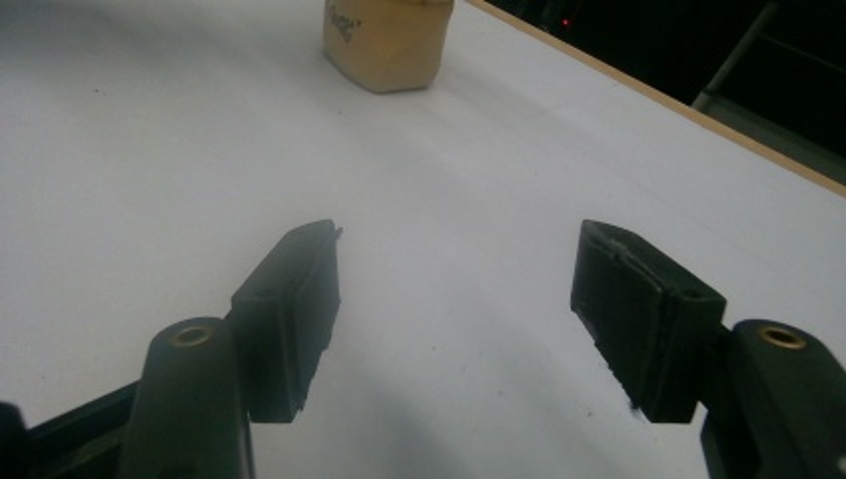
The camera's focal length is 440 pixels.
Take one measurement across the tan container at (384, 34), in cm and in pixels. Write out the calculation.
Physical size ≈ 7.5 cm
Edge pixels: (326, 46), (441, 46)
Apparent size = 441 - 326 = 115 px
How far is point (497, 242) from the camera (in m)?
0.199
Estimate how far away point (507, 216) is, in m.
0.215
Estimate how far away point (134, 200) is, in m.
0.171
